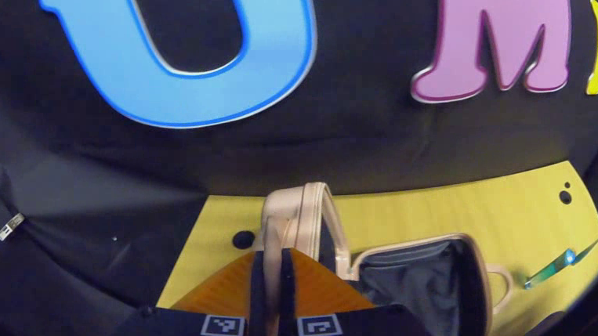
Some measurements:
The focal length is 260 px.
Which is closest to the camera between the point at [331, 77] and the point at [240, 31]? The point at [240, 31].
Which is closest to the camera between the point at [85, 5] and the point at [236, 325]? The point at [236, 325].
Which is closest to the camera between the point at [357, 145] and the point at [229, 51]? The point at [229, 51].
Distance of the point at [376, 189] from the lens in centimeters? About 52.8 cm.
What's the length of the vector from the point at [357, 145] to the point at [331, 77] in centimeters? About 14.9 cm.
